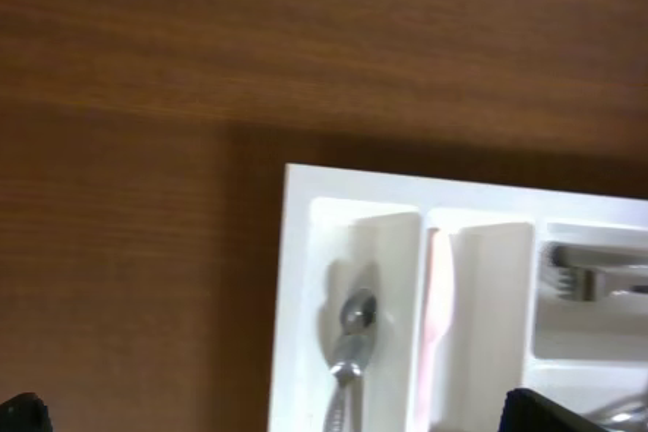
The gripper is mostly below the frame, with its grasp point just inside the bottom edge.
- how far do I still have to push forward to be even with the metal spoon at (351, 355)
[A] 6.2 centimeters
[B] 21.0 centimeters
[C] 11.4 centimeters
[D] 38.6 centimeters
- B
- How far into the scene is the fork at (588, 284), counting from the camera?
[A] 20.7 centimeters
[B] 37.5 centimeters
- B
- From the jaws, how far left or right is the metal spoon at (351, 355)?
[A] left by 5.3 centimeters
[B] right by 5.3 centimeters
- B
- Is the fork at (588, 284) to your left, gripper-wise?
[A] No
[B] Yes
- A
